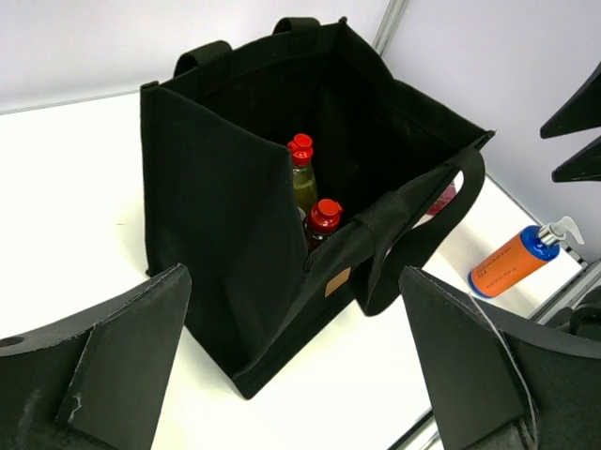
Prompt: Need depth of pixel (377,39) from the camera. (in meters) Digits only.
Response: 0.971

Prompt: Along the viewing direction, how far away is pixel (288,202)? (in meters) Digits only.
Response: 0.236

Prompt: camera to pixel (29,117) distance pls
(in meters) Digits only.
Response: 0.582

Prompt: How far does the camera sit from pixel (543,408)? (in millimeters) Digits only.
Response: 65

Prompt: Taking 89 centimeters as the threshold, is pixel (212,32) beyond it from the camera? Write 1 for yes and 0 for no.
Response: 0

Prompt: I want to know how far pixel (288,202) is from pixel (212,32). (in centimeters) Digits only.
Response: 61.0

